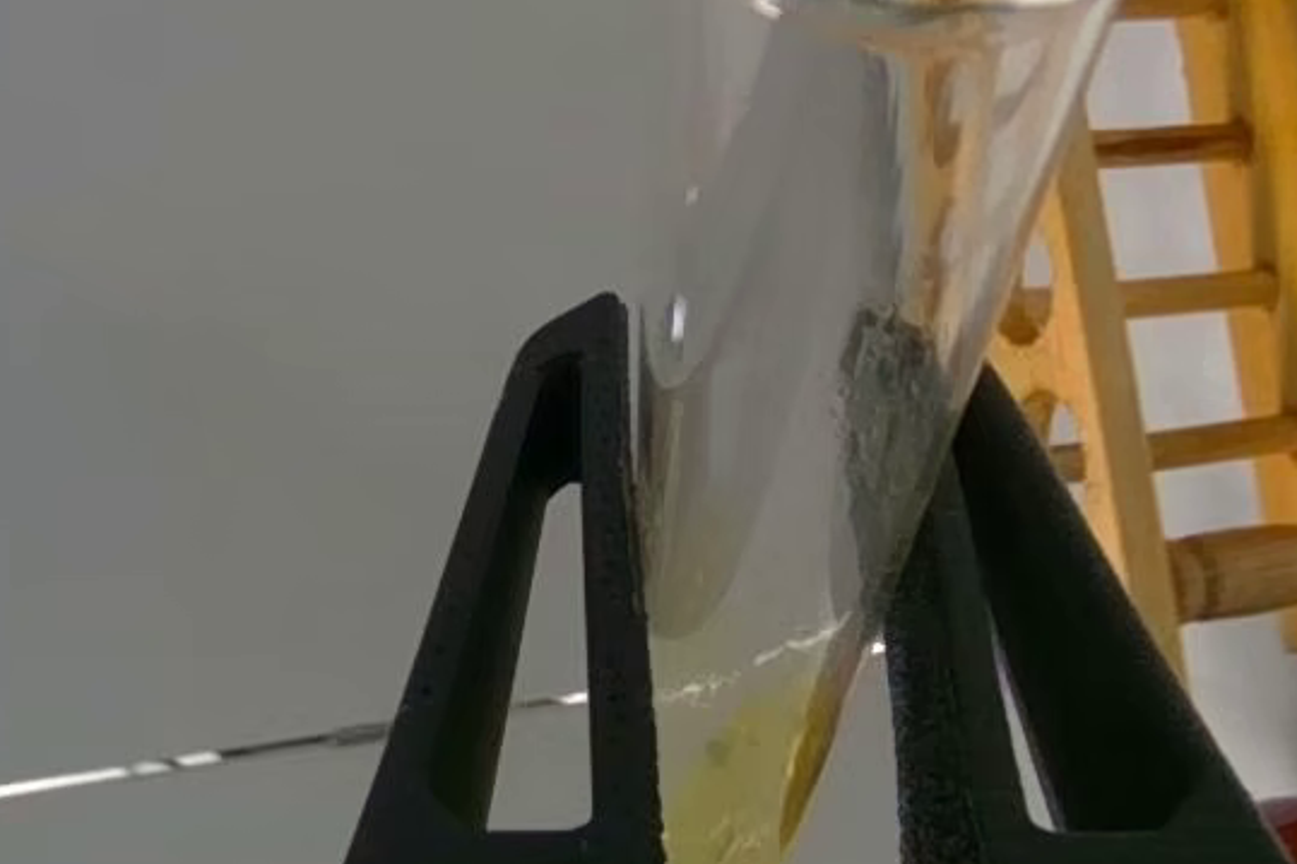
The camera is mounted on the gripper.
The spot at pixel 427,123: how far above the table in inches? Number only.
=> 5.8
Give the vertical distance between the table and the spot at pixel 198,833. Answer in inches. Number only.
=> 9.2
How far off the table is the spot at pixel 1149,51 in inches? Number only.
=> 0.0
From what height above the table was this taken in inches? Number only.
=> 8.8
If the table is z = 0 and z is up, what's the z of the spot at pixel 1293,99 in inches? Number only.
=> 0.6
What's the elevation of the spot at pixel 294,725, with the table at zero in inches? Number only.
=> 8.1
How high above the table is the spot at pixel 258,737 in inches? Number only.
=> 8.5
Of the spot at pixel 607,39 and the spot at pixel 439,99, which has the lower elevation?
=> spot at pixel 607,39
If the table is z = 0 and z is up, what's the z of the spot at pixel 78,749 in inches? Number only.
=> 10.3
